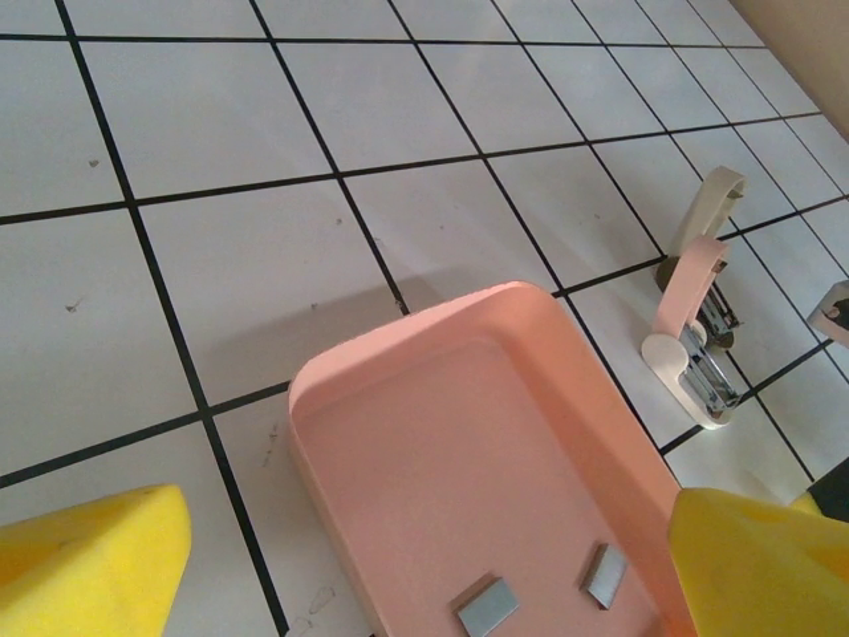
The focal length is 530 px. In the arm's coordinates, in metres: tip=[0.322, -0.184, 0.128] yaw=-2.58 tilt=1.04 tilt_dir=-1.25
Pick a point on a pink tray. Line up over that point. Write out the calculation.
Pink tray: at (470, 447)
Spot straight below the gripper: (302, 569)
Offset right in the image: about 0.067 m
Offset up in the image: about 0.052 m
Image right, in the arm's axes = (cos(yaw), sin(yaw)) = (cos(-2.58), sin(-2.58)) = (-0.846, -0.533)
Image up, in the arm's axes = (-sin(yaw), cos(yaw)) = (0.533, -0.846)
Move = offset right * image right + offset up * image up = 0.067 * (-0.846, -0.533) + 0.052 * (0.533, -0.846) = (-0.029, -0.080) m
Goal = tip + move = (0.322, -0.184) + (-0.029, -0.080) = (0.293, -0.264) m
Length of the move = sqrt((-0.029)^2 + (-0.080)^2) = 0.085 m
Already lined up (within 0.02 m)? 0.085 >= 0.02, so no
